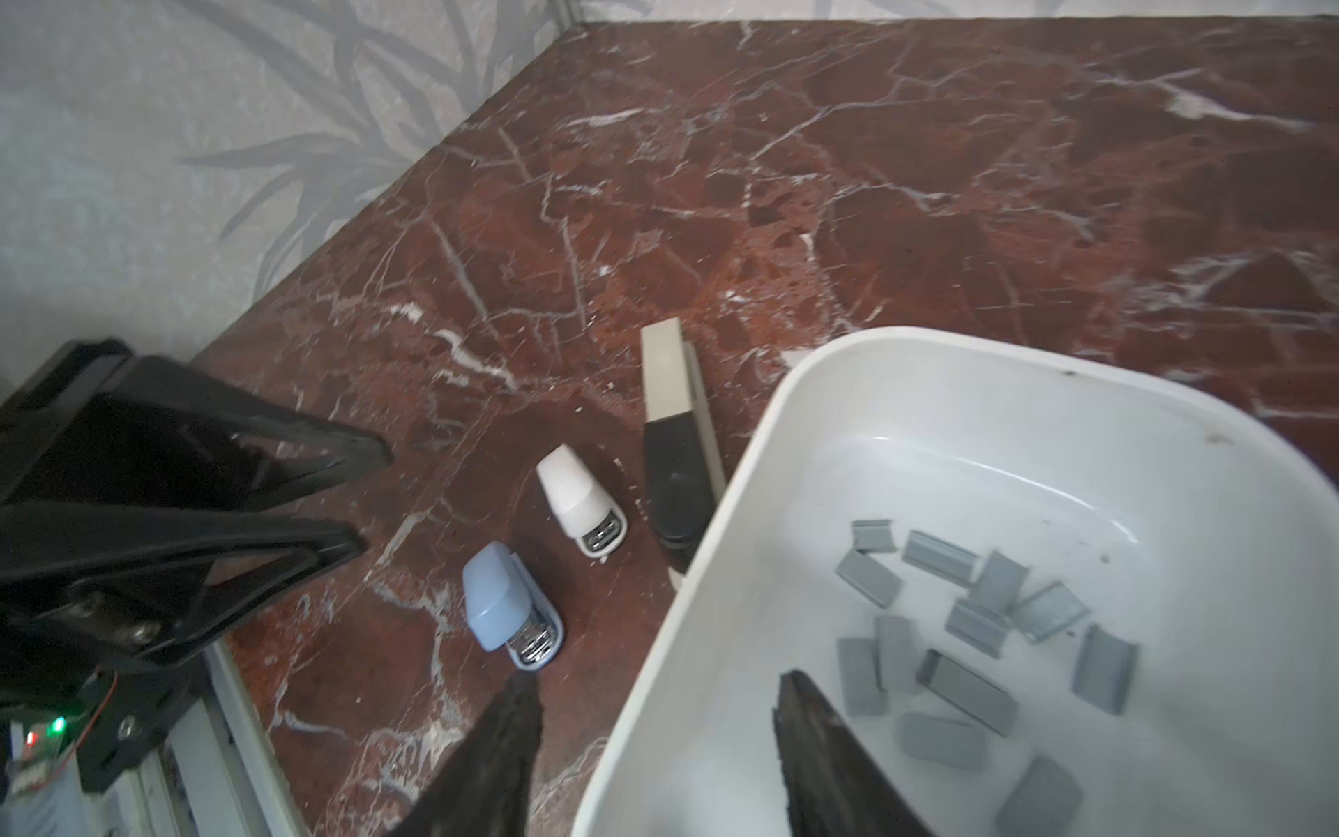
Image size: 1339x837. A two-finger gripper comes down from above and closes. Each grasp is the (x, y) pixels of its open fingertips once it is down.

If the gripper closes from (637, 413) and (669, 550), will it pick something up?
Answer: No

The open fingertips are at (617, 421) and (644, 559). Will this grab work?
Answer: No

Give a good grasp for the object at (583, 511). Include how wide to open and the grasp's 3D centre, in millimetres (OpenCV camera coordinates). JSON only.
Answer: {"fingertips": [[550, 527], [623, 477]], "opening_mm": 48, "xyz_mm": [-37, 42, 265]}

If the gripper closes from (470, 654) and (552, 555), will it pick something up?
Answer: Yes

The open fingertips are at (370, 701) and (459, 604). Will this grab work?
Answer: No

